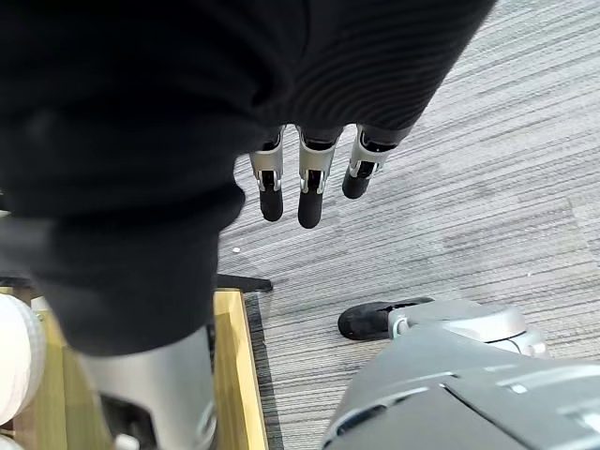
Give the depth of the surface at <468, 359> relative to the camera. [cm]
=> About 12.7 cm from the camera.
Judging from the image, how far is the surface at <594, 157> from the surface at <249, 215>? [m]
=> Just about 0.621 m.
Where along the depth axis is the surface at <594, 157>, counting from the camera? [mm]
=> That's 442 mm.
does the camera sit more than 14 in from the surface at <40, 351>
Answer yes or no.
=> no
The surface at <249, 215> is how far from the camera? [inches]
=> The surface at <249, 215> sits about 25.4 in away.
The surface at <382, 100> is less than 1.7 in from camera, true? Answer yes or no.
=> no
